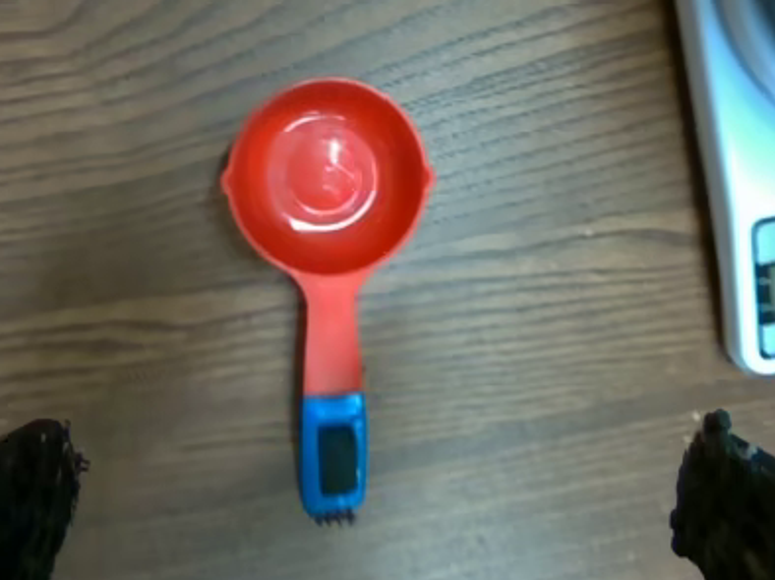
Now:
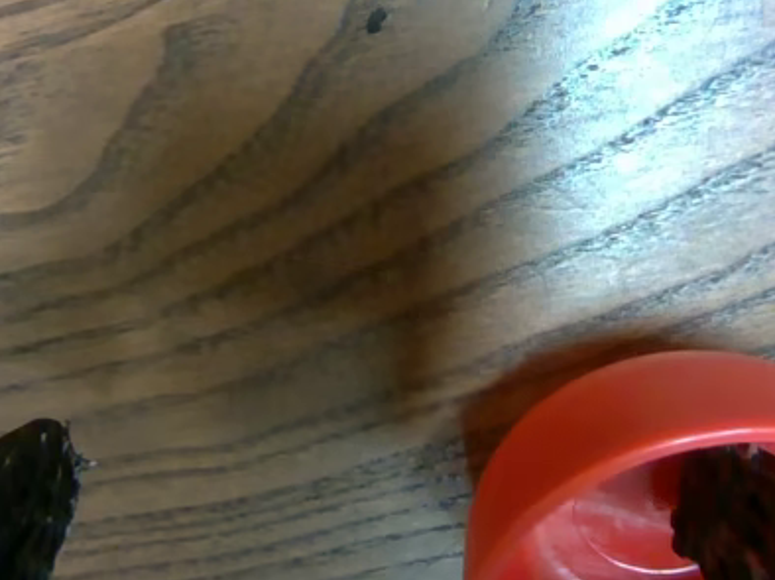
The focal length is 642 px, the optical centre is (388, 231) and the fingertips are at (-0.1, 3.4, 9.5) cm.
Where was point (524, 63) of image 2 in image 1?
out of view
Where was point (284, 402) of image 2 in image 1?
[155, 131]
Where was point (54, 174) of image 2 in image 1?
[48, 15]
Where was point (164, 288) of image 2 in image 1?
[99, 72]
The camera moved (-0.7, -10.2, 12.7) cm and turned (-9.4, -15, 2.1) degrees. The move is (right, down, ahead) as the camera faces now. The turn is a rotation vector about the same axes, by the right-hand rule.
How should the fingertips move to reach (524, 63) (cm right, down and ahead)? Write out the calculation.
Match in image 1: out of view, so can't triangulate
Depth by eye ≈ 9.6 cm
Right of the camera = (x - centre x) * depth / focal length = (524 - 388) * 9.6 / 642 = 2.0 cm
Down from the camera = (y - centre y) * depth / focal length = (63 - 231) * 9.6 / 642 = -2.5 cm
Offset = (right, down, depth) - fingertips = (2.0, -2.5, 9.6) - (-0.1, 3.4, 9.5) = (2.1, -5.9, 0.1) cm
Between the fingers? no
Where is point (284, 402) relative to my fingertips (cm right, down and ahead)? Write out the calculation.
Match in image 1: (155, 131)
Lens distortion: small
Without the rotation = (155, 131) rotated by (9.4, 15, -2.1) degrees = (322, 34)
Shift in y = 34 - 402 = -368 px
Pixels from centre = 34 - 231 = -197 px
Depth = (focal length * move down - pixels from centre * move ahead) / shift = (642 * (-10.2) - (-197) * 12.7) / (-368) = (-6548.4 - (-2501.9)) / (-368) = -4046.5 / (-368) = 11.0 cm
Right of the camera = (x - centre x) * depth / focal length = (284 - 388) * 11.0 / 642 = -1.8 cm
Down from the camera = (y - centre y) * depth / focal length = (402 - 231) * 11.0 / 642 = 2.9 cm
Offset = (right, down, depth) - fingertips = (-1.8, 2.9, 11.0) - (-0.1, 3.4, 9.5) = (-1.7, -0.5, 1.5) cm
Between the fingers? no
